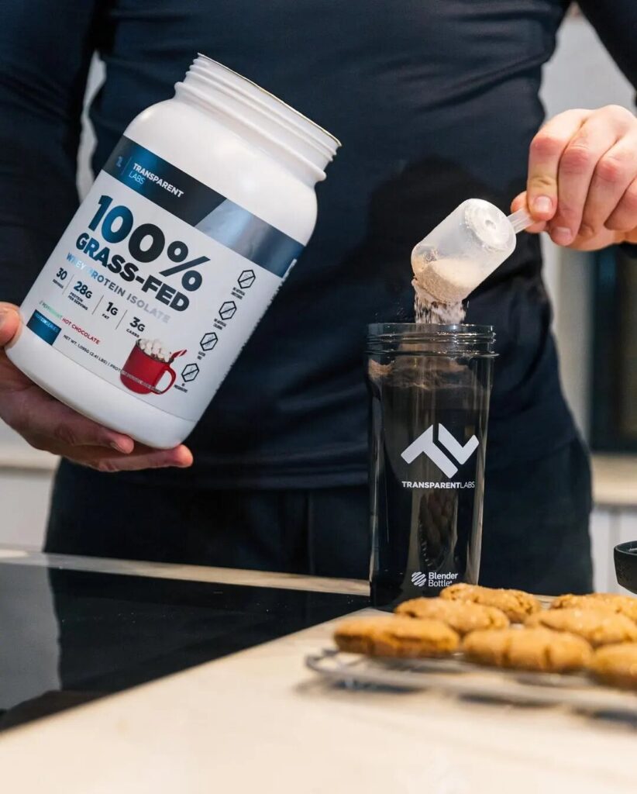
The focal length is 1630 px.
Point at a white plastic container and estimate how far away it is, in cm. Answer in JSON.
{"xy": [175, 256], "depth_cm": 108.3}
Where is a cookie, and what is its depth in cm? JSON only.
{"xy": [527, 649], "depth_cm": 88.0}
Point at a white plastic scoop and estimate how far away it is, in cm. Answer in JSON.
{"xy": [464, 251], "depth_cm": 109.0}
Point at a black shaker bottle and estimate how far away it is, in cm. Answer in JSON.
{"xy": [427, 454], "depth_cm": 108.3}
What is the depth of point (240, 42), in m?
1.351
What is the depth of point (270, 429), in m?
1.373
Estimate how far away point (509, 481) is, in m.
1.413
